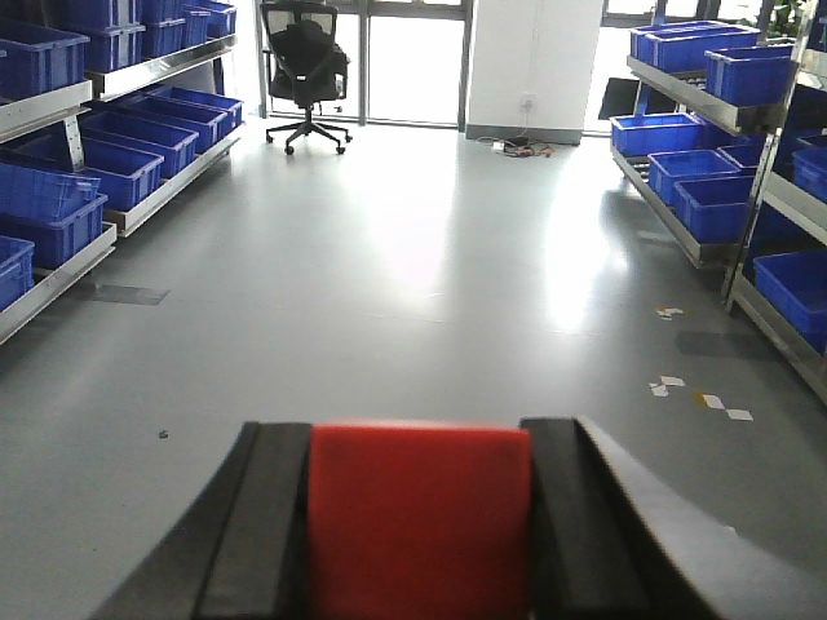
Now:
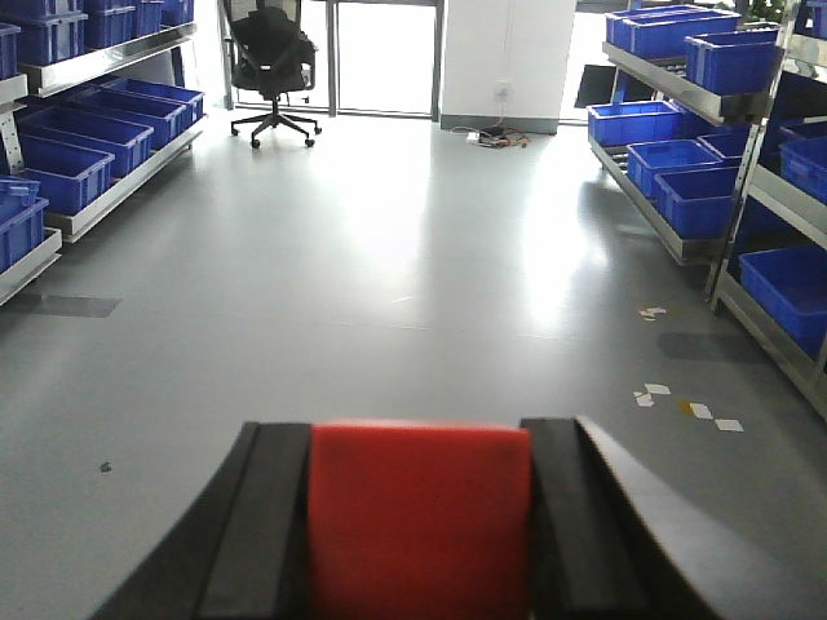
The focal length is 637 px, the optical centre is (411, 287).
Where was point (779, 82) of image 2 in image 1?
[793, 94]
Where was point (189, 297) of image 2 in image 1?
[231, 289]
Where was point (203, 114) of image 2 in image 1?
[241, 121]
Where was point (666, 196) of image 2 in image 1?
[684, 203]
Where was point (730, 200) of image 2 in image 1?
[746, 207]
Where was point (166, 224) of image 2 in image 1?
[207, 222]
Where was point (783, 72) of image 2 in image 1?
[797, 85]
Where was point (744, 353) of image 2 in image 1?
[757, 351]
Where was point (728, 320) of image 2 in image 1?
[742, 321]
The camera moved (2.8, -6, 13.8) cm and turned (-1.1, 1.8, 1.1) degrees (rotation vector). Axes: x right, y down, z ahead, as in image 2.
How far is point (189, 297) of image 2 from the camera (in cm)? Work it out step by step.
In image 1: (231, 289)
Lens distortion: small
Corrected for the turn = (231, 289) rotated by (1.1, -1.8, -1.1) degrees = (209, 280)
Disparity in x = 209 - 189 = 20 px
Pixels from centre = 209 - 411 = -202 px
Depth = (focal length × move right - pixels from centre × move ahead) / disparity = (637 × 2.8 - (-202) × 13.8) / 20 = (1783.6 - (-2787.6)) / 20 = 4571.2 / 20 = 228.6 cm
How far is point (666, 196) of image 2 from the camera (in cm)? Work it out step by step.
In image 1: (684, 203)
Lens distortion: small
Corrected for the turn = (684, 203) rotated by (1.1, -1.8, -1.1) degrees = (660, 187)
Disparity in y = 187 - 196 = -9 px, too small to triangulate
Depth ≈ 253.9 cm
